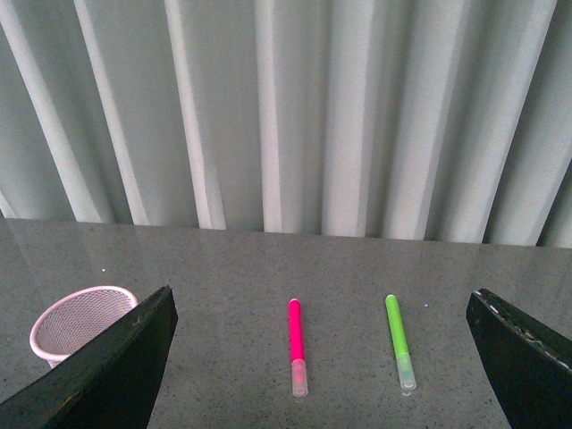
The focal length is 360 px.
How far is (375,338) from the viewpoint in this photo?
17.08 inches

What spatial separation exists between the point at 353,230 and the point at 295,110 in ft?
0.772

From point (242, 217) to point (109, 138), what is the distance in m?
0.279

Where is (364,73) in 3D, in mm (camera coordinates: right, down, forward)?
(112, -209, 511)

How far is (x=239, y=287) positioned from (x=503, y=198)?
46.8 cm

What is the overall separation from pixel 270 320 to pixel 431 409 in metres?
0.207

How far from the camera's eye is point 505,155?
0.541m

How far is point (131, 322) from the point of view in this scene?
3.23 inches

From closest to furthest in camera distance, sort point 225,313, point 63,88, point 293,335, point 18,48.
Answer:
point 293,335
point 225,313
point 18,48
point 63,88

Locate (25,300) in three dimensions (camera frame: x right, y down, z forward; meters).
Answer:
(-0.371, 0.117, 0.501)

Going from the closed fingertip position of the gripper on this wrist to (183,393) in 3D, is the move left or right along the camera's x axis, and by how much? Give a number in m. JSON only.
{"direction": "left", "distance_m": 0.116}

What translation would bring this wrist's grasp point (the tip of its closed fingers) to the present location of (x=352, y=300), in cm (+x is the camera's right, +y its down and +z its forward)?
(8.4, 9.2, 39.5)

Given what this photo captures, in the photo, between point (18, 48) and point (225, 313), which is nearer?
point (225, 313)

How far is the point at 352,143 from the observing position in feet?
1.853

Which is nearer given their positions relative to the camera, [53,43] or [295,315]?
[295,315]

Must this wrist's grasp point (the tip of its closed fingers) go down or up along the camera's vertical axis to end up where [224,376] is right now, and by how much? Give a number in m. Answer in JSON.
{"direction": "down", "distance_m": 0.152}

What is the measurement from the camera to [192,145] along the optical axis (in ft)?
1.905

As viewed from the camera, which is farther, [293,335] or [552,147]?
[552,147]

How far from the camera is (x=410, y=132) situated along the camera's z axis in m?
0.554

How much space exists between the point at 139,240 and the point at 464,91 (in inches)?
23.20

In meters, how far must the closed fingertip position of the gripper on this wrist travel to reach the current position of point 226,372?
0.338

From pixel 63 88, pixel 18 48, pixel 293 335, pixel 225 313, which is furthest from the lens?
pixel 63 88

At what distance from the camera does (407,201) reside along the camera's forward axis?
0.605m

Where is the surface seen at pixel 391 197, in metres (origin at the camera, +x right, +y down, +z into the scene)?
(0.182, -0.036, 0.622)

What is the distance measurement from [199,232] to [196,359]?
28.4cm

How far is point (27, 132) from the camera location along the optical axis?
63.7 cm

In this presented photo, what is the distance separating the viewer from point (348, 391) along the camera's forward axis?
14.67 inches
